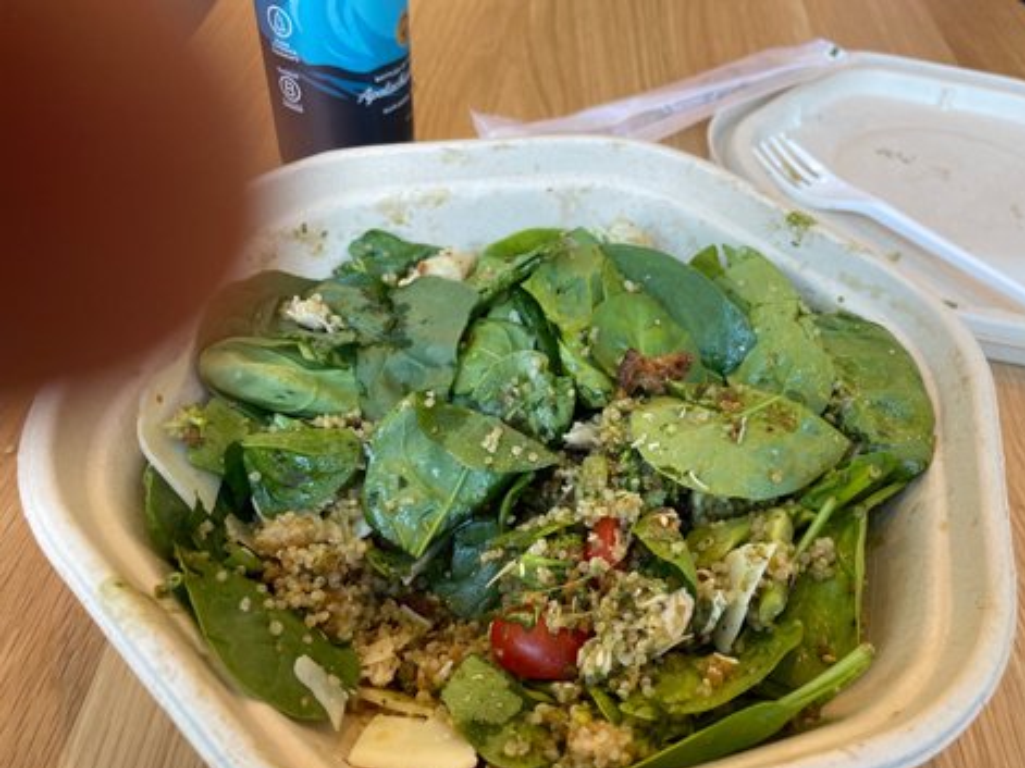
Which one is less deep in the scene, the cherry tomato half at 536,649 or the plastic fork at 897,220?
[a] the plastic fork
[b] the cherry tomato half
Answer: b
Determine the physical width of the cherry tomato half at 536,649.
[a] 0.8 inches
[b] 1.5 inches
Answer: a
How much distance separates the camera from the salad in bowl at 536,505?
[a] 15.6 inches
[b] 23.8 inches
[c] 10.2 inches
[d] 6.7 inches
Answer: a
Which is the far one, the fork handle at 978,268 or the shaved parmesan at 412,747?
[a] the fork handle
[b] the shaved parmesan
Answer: a
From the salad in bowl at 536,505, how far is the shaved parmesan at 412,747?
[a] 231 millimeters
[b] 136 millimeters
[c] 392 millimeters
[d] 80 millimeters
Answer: d
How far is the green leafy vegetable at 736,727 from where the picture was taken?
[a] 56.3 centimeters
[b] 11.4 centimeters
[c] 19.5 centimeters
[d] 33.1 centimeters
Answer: d
